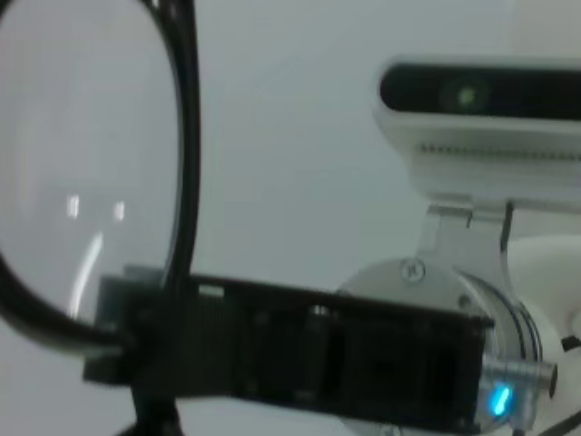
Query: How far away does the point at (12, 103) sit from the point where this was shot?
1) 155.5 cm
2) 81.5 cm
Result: 2
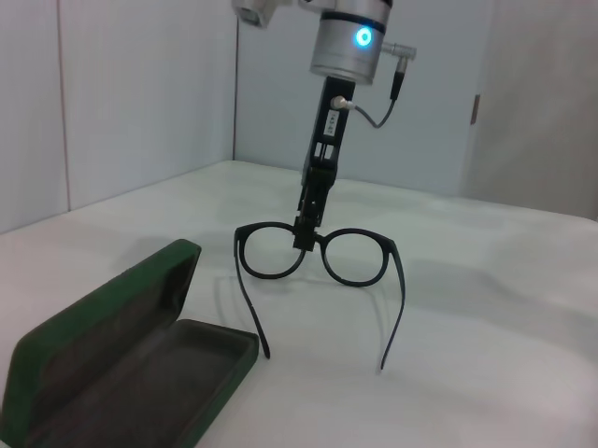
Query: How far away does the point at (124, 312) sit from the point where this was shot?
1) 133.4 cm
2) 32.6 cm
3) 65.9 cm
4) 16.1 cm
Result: 2
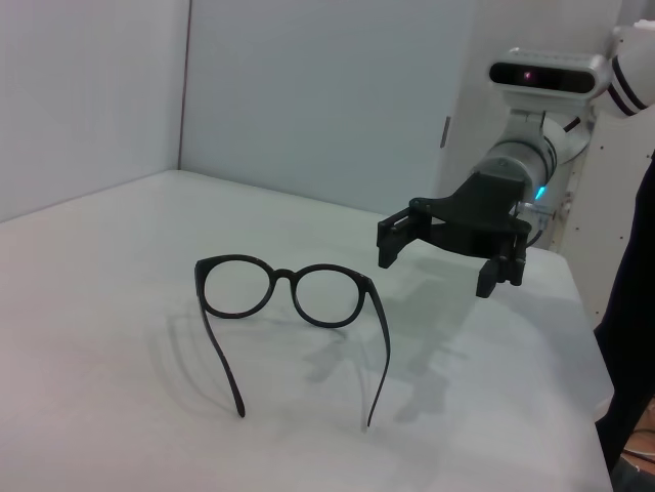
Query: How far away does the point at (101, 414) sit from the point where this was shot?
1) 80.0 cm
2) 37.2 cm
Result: 2
